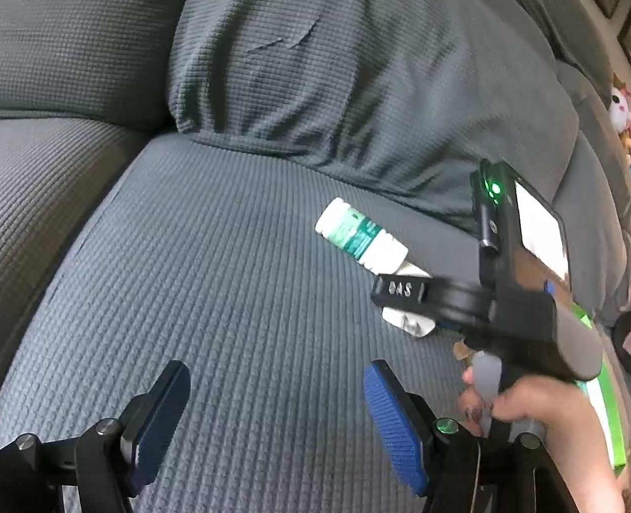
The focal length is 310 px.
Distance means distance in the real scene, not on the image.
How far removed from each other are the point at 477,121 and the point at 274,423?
412 millimetres

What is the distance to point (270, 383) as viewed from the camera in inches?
6.90

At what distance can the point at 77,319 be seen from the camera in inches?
5.86

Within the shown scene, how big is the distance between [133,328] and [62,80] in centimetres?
32.1

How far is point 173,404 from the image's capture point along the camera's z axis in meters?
0.084

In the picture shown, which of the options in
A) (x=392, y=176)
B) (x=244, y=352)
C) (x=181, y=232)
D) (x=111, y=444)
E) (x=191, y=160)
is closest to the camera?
(x=111, y=444)

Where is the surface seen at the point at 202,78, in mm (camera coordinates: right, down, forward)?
(-119, -203, 289)

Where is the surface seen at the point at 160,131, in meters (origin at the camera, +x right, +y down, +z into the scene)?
(-0.197, -0.169, 0.346)

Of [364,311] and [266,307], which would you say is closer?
[266,307]

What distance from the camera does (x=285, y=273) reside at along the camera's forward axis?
245 mm

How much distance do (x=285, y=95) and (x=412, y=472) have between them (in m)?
0.358

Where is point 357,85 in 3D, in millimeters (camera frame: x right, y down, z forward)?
(54, -200, 322)

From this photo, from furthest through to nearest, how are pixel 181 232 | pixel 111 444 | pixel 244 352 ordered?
pixel 181 232, pixel 244 352, pixel 111 444

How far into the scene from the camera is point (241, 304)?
20.7cm

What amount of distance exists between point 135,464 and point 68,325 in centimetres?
14.0

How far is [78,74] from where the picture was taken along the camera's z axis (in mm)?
233

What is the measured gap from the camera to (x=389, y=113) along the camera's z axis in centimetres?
34.6

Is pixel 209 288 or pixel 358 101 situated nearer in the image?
pixel 209 288

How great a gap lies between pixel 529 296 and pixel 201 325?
0.187 m

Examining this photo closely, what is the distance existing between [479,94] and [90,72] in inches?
18.72

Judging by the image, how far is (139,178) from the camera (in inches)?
10.53

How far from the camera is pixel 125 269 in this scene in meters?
0.189
